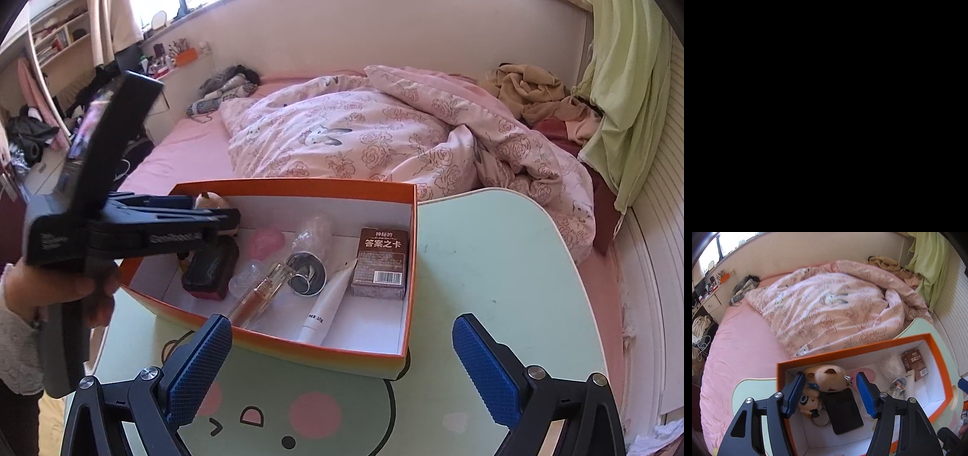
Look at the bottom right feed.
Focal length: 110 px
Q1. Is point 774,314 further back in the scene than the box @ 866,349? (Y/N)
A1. Y.

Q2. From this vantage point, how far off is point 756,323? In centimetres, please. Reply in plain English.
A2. 54.2 cm.

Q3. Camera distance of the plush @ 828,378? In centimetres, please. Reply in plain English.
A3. Close to 10.4 cm.

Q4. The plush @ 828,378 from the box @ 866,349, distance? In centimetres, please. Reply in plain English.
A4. It comes to 5.7 cm.

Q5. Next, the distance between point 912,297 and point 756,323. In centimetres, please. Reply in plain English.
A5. The distance is about 81.1 cm.

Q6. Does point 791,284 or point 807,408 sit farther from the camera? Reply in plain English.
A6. Point 791,284 lies farther out.

